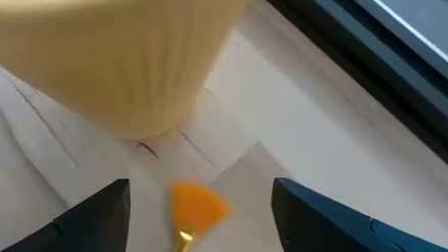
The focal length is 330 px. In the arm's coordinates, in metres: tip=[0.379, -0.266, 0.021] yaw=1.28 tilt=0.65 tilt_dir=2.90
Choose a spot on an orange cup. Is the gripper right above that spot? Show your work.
Orange cup: pixel (77, 39)
Where the gripper would land: (206, 202)
Gap right in the image ≈ -0.024 m
Gap up in the image ≈ 0.014 m
Image right, in the arm's axes = (cos(yaw), sin(yaw)) = (cos(1.28), sin(1.28)) = (0.287, 0.958)
Image up, in the arm's axes = (-sin(yaw), cos(yaw)) = (-0.958, 0.287)
Move = gap right × image right + gap up × image up = -0.024 × (0.287, 0.958) + 0.014 × (-0.958, 0.287) = (-0.020, -0.019) m
New position = tip + move = (0.379, -0.266) + (-0.020, -0.019) = (0.359, -0.285) m
Length of the move = √((-0.020)² + (-0.019)²) = 0.028 m
Lined up (within 0.02 m)? 0.028 ≥ 0.02, so no
